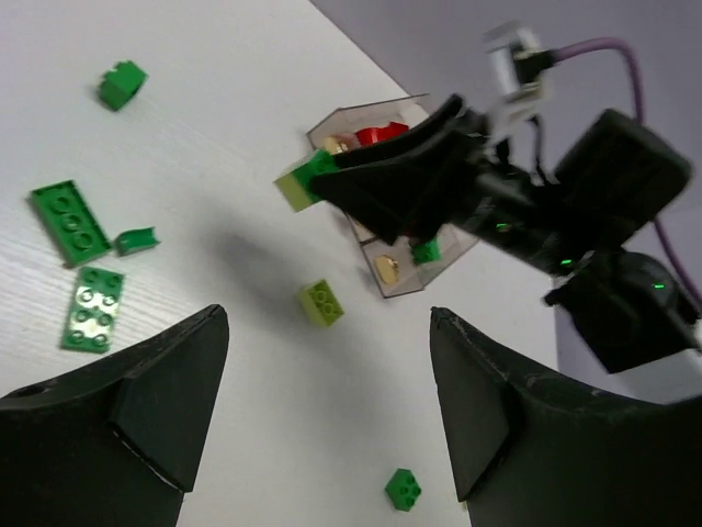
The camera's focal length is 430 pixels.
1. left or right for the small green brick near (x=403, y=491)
It's right for the small green brick near (x=403, y=491).
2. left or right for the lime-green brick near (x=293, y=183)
It's left for the lime-green brick near (x=293, y=183).
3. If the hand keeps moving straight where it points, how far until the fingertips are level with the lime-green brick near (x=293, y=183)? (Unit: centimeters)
17.9 cm along the approach axis.
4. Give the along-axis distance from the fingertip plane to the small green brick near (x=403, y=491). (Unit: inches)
About 1.2 in.
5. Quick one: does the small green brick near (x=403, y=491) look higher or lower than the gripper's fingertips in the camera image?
The small green brick near (x=403, y=491) is lower in the camera image.
